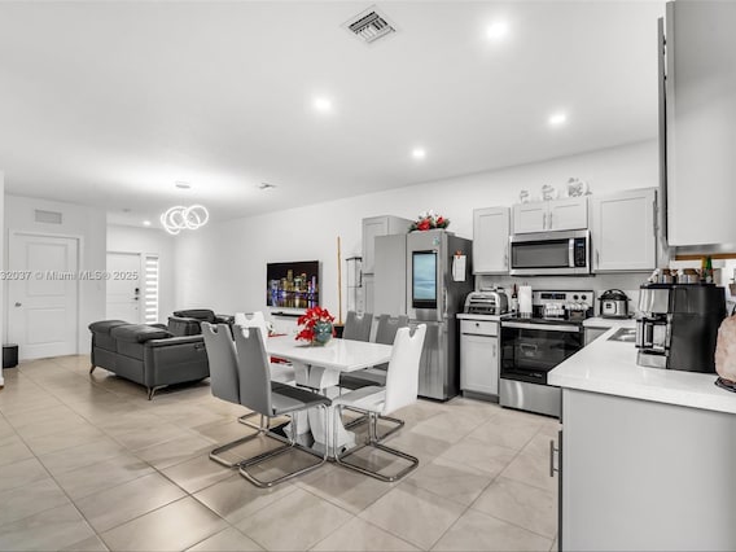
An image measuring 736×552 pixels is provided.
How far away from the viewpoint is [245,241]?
8.38m

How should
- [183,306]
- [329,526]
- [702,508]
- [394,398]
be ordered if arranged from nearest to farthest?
[702,508] < [329,526] < [394,398] < [183,306]

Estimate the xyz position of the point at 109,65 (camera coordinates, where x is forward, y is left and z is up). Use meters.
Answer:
(2.70, 1.70, 1.39)

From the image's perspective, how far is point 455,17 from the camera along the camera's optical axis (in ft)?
7.04

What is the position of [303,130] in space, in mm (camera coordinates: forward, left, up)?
(3725, 591, 1352)

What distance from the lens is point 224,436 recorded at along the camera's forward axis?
11.2 feet

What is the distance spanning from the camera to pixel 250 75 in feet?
9.14

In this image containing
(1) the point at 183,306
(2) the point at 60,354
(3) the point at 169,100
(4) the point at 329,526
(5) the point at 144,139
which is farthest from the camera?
(1) the point at 183,306

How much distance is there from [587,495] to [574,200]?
130 inches

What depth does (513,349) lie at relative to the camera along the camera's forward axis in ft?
13.3

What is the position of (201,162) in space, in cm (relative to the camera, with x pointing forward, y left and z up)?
(476, 195, 133)

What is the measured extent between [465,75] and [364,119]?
103 centimetres

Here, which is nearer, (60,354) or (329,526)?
(329,526)

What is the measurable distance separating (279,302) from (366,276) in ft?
8.81

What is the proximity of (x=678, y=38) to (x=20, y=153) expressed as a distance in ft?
19.3

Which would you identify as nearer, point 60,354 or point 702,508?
point 702,508

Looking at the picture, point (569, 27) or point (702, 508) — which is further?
point (569, 27)

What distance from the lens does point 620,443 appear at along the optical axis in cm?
121

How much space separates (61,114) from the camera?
3.50m

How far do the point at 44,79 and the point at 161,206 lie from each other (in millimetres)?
4660

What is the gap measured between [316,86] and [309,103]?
29cm

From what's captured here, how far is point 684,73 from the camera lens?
1.16 meters

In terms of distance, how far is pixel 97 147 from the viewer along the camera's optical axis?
169 inches
